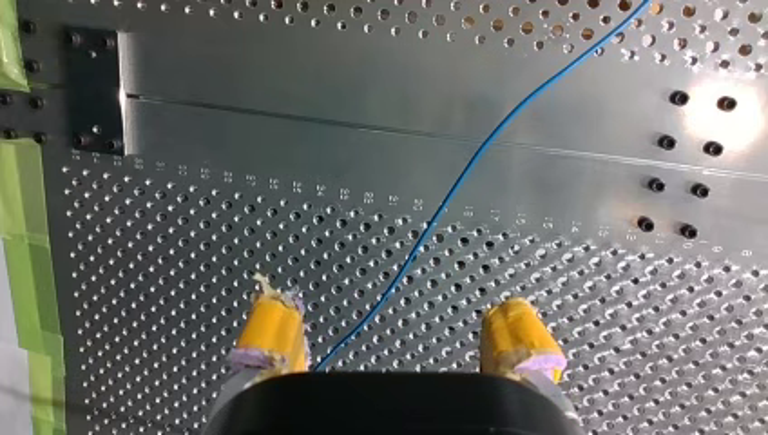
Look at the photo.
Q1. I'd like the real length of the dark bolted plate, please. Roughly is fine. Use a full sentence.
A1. The true length of the dark bolted plate, not its pixel size, is 4 inches.

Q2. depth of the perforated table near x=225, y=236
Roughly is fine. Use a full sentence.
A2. The camera is separated from the perforated table by 18 inches.

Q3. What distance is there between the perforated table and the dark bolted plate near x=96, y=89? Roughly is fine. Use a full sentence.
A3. The direct distance between the perforated table and the dark bolted plate works out to 6 inches.

